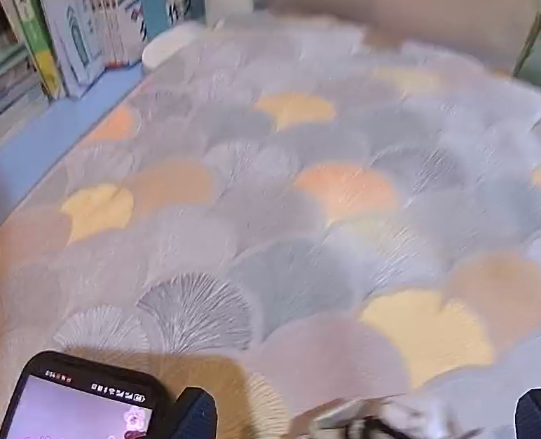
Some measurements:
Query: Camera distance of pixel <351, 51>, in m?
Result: About 0.350 metres.
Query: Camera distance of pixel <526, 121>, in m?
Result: About 0.263 metres.
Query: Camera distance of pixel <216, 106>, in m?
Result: About 0.301 metres.
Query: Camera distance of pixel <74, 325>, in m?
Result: About 0.186 metres.
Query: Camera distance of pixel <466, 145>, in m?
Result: About 0.245 metres.
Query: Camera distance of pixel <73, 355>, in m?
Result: About 0.175 metres.
